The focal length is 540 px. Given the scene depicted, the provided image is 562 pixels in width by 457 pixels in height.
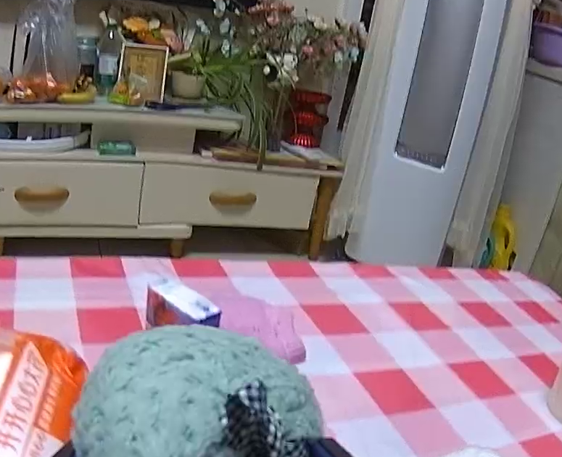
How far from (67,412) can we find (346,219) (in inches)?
58.28

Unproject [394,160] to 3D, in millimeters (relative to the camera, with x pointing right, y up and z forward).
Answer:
(348, 212, 1619)

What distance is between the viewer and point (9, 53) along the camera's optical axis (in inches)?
55.14

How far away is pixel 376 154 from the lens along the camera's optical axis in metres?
1.622

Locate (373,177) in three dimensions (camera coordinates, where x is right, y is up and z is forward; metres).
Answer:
(0.284, 0.161, 1.646)

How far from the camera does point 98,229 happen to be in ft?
4.677

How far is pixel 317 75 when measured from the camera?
5.889 feet

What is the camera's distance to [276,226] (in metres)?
1.658

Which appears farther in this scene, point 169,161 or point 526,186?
point 526,186

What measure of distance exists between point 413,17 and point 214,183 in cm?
78.2

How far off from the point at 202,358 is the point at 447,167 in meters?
1.580

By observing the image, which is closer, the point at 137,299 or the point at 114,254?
the point at 137,299

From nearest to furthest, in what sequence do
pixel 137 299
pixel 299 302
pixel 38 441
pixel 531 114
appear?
pixel 38 441 < pixel 137 299 < pixel 299 302 < pixel 531 114

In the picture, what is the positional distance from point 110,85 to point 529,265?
5.380 feet

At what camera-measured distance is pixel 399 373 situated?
44.9 cm

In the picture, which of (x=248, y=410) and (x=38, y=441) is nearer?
(x=248, y=410)

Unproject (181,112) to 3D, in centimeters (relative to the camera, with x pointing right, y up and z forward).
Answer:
(-26.6, 32.8, 146.0)

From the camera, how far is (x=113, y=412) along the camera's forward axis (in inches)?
4.57

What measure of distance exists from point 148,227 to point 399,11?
982mm

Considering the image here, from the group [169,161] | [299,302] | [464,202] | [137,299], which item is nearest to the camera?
[137,299]

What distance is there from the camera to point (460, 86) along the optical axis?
1.529 metres

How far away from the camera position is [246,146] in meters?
1.582

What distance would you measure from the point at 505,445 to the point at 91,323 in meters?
0.357
